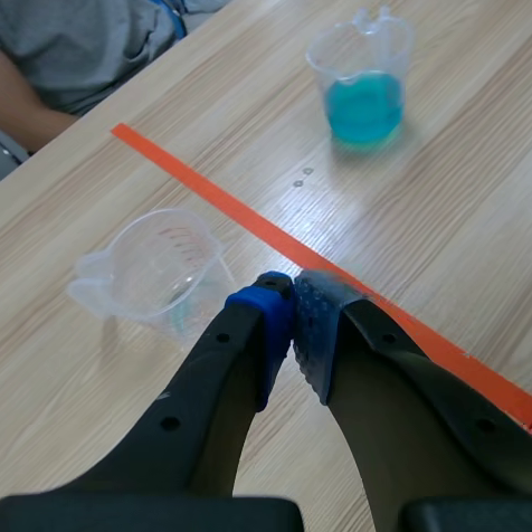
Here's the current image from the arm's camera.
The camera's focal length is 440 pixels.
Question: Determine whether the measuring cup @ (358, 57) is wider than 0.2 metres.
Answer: no

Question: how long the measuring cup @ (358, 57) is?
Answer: 0.114 metres

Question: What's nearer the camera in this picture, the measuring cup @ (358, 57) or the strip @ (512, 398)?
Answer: the strip

